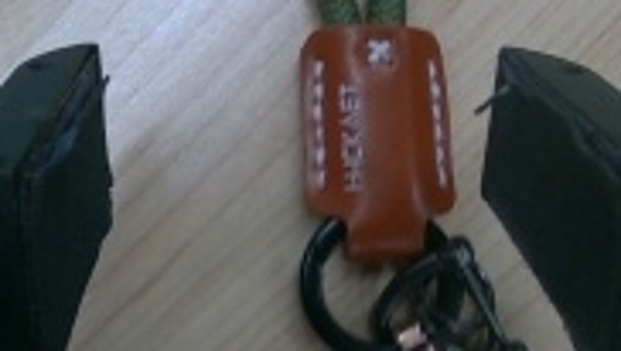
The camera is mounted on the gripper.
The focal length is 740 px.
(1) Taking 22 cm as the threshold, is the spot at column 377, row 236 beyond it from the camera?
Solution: no
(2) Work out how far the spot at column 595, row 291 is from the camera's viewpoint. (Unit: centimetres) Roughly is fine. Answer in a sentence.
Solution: From the lens, the spot at column 595, row 291 is about 9 cm away.
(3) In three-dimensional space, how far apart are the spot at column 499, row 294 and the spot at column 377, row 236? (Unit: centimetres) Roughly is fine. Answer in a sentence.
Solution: The distance separating the spot at column 499, row 294 and the spot at column 377, row 236 is roughly 3 cm.
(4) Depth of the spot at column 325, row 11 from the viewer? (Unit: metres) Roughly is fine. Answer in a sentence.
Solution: The range from the camera to the spot at column 325, row 11 is 0.13 m.
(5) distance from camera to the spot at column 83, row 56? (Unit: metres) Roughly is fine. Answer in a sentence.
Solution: In this image, the depth of the spot at column 83, row 56 is roughly 0.09 m.
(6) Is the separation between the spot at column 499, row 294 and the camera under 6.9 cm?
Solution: no
